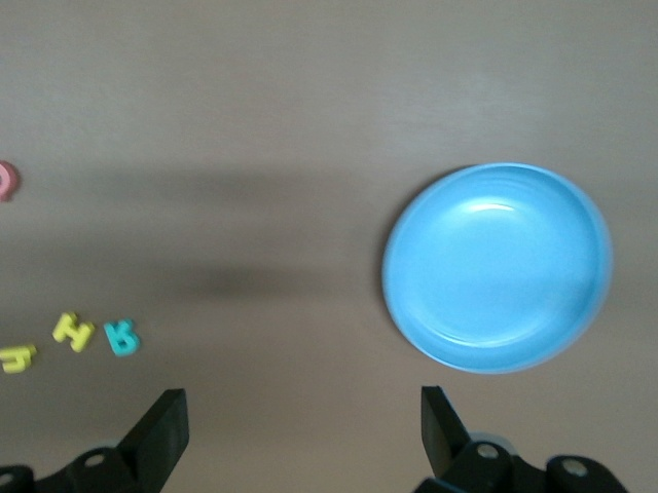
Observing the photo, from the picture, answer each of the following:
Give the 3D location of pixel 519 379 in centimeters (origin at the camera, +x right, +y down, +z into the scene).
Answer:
(19.3, 13.4, 40.4)

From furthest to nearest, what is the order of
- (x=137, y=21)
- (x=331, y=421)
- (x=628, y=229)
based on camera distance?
1. (x=331, y=421)
2. (x=628, y=229)
3. (x=137, y=21)

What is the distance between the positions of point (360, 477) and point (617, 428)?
0.907ft

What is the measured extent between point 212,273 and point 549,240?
31.9 cm

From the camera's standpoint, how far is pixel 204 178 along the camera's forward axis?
0.365 m

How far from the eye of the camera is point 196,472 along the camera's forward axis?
0.441 m

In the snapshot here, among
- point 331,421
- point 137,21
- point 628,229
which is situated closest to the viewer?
point 137,21

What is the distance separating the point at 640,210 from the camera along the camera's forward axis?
1.182 feet

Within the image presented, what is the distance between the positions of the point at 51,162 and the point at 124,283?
130mm

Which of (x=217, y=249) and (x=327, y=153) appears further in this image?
(x=217, y=249)

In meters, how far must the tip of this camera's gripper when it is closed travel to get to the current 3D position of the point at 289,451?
0.315

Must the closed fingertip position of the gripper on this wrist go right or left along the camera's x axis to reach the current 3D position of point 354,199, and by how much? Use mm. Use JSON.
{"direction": "right", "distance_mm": 32}

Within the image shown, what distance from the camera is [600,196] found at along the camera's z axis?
359 millimetres

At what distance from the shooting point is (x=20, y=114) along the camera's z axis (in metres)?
0.357

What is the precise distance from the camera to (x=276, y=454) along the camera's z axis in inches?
17.04

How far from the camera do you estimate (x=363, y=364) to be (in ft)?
1.327

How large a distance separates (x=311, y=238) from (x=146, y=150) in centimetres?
17.0

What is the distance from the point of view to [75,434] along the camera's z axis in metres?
0.434

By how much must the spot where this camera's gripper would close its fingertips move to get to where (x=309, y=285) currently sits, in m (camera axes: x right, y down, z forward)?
(-0.010, -0.024, 0.223)

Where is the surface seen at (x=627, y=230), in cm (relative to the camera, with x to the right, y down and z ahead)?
(27.5, -1.6, 36.5)

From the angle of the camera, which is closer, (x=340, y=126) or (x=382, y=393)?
(x=340, y=126)

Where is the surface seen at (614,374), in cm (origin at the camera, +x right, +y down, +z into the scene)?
(28.7, 12.8, 39.9)

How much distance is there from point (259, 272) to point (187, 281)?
0.072m

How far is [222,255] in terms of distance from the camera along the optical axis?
38.2 cm

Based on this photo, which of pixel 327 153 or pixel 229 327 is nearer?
pixel 327 153

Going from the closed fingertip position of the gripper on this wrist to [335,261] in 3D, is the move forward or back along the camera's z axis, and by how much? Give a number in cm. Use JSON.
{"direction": "forward", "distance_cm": 21.7}

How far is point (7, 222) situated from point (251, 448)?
1.102 feet
